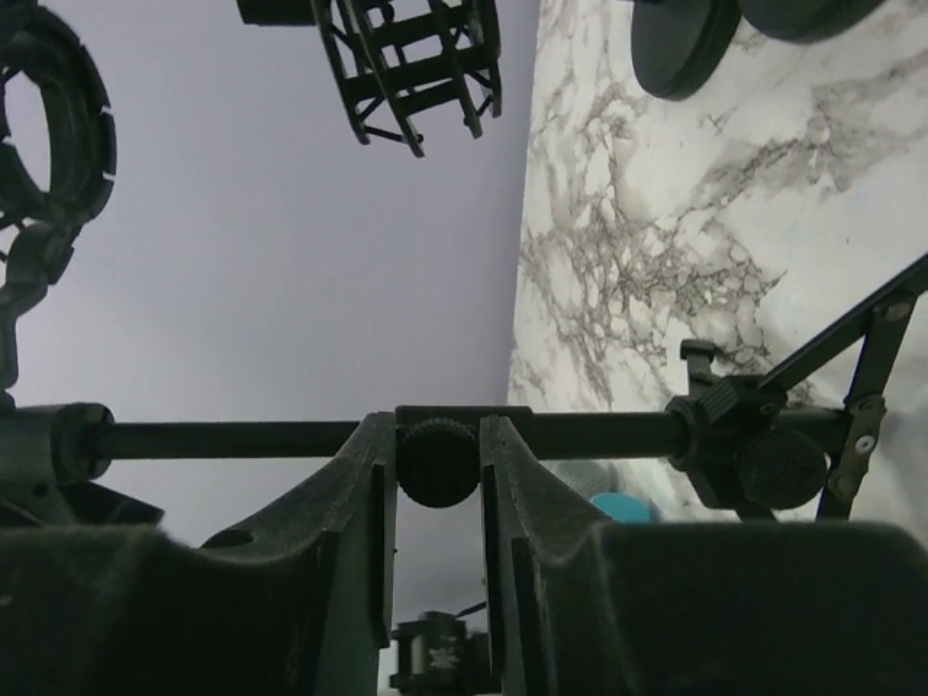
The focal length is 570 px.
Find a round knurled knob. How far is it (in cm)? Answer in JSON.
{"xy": [780, 464], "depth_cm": 16.0}
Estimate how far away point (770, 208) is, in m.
0.24
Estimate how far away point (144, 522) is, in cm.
34.7
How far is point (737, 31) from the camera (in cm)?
26.6
